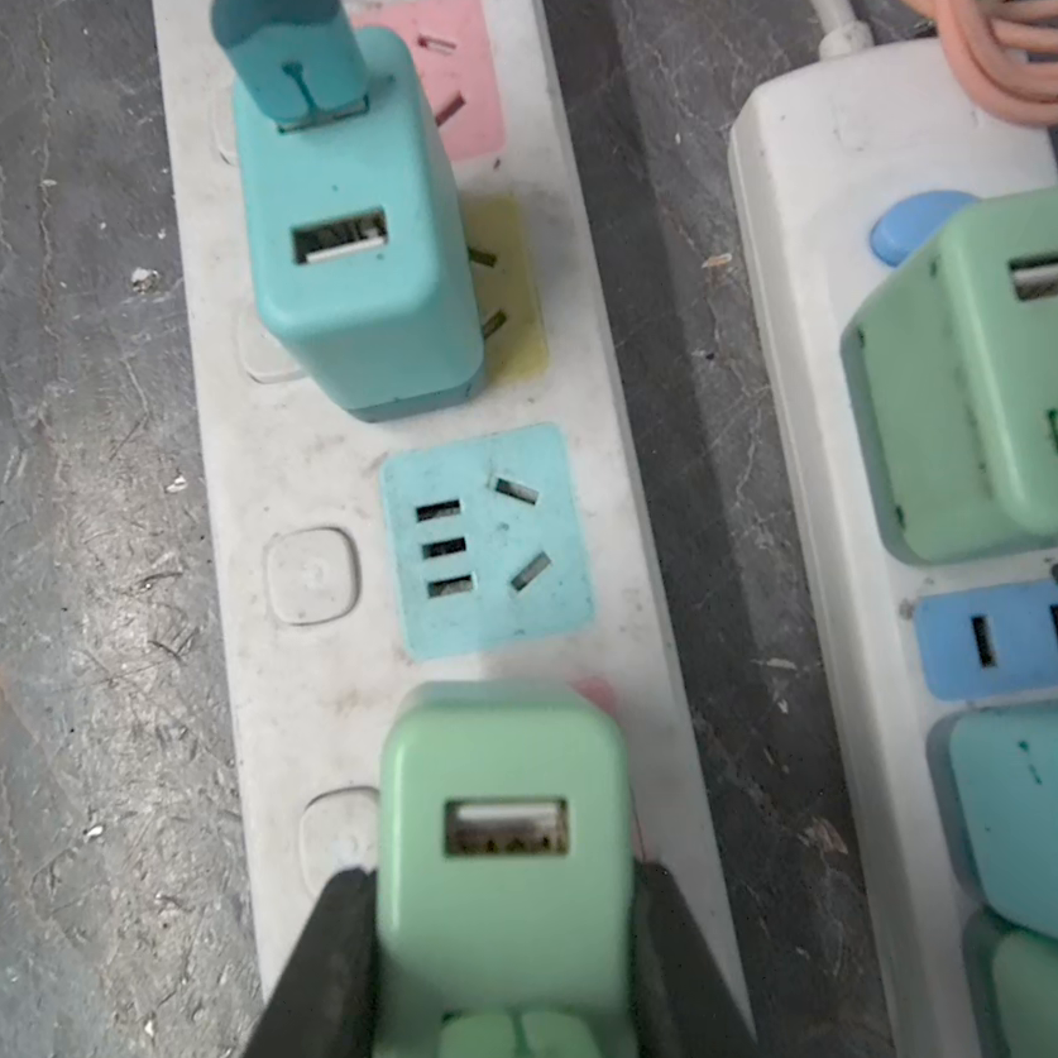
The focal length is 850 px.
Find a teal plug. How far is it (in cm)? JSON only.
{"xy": [346, 273], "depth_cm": 11.1}
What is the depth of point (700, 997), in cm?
7.5
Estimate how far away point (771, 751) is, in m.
0.168
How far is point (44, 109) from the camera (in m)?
0.206
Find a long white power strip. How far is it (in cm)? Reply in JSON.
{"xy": [233, 455], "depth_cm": 15.7}
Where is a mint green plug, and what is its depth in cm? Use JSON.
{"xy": [501, 812], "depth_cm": 8.6}
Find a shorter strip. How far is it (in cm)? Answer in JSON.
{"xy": [820, 156], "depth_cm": 15.8}
